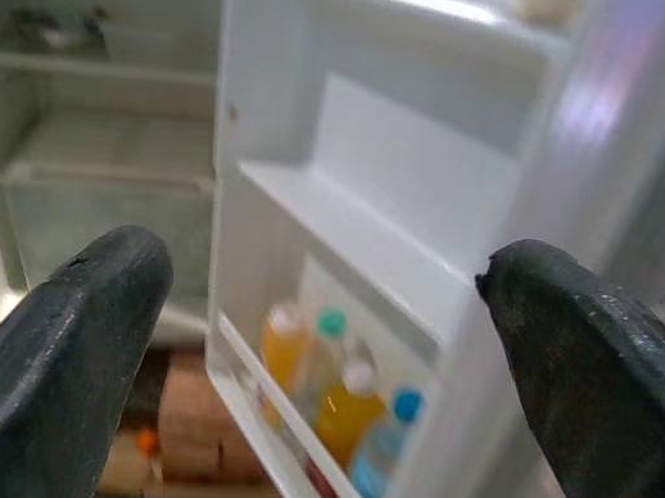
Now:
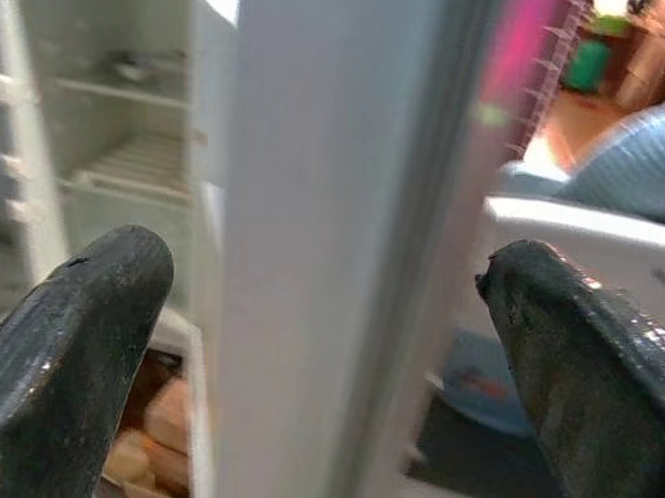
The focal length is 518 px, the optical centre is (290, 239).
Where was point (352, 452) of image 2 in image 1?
hidden
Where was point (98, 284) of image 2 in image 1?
on the gripper
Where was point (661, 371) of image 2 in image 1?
on the gripper
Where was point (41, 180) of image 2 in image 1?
out of view
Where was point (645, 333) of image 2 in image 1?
on the gripper
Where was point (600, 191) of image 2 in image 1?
out of view
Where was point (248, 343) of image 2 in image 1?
hidden
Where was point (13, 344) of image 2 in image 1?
on the gripper
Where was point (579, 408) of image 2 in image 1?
on the gripper
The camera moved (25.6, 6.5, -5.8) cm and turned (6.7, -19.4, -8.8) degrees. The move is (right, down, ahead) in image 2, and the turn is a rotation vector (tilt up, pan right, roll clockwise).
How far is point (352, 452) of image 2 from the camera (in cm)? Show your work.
In image 1: hidden, so can't triangulate
Depth ≈ 31.6 cm
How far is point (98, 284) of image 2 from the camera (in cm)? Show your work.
In image 1: it moves with the camera, so can't triangulate
Depth ≈ 7.6 cm
